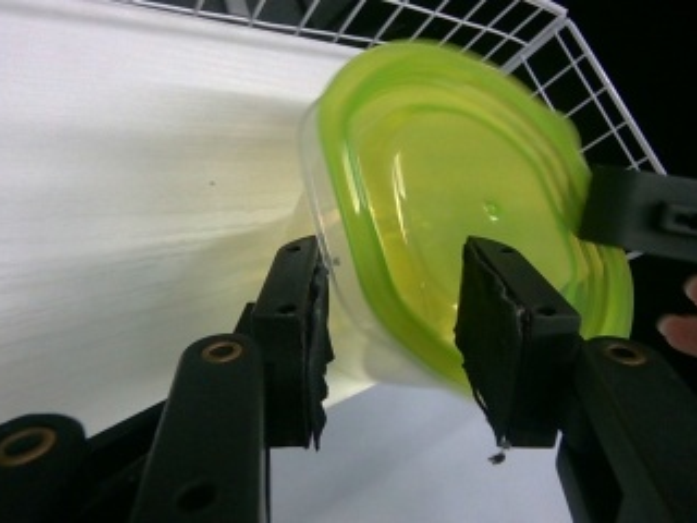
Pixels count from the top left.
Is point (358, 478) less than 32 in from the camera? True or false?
true
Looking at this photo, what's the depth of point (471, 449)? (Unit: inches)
It's roughly 17.3 in from the lens.
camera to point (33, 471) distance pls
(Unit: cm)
5.2 cm, roughly.
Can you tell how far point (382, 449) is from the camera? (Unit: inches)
Roughly 15.2 in from the viewpoint.
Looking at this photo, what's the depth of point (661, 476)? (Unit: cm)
That's 4.7 cm.
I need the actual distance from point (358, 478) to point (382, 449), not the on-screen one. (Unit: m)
Roughly 0.033 m in a straight line.
